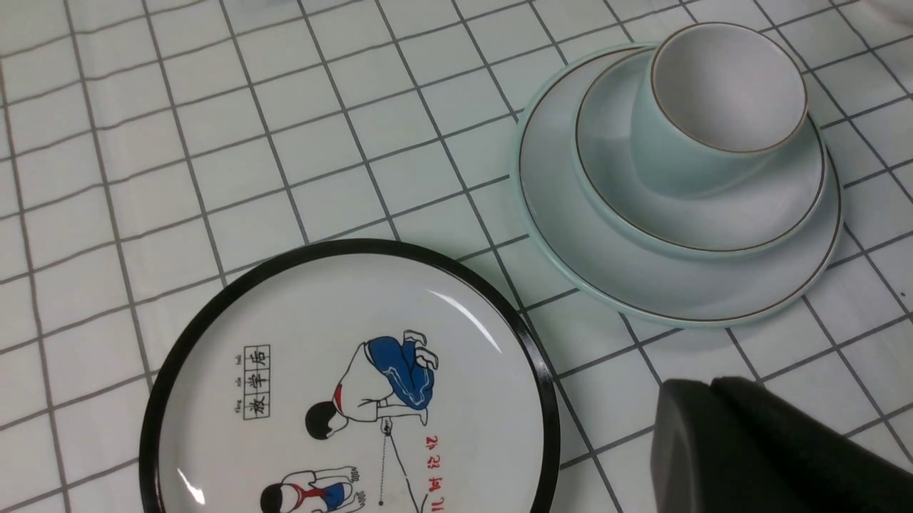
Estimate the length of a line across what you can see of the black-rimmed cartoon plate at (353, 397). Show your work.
Actual size: about 18.4 cm
Edges: (157, 376), (551, 376)
Apparent size = 551 - 157 = 394 px
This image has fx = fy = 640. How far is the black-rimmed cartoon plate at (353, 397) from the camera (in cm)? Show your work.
Depth = focal length * actual size / apparent size = 640 * 18.4 / 394 = 29.9 cm
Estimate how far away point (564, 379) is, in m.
0.33
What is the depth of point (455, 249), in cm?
35.7
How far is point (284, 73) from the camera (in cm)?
40.2
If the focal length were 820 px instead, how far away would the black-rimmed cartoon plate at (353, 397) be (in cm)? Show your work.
Depth = focal length * actual size / apparent size = 820 * 18.4 / 394 = 38.3 cm
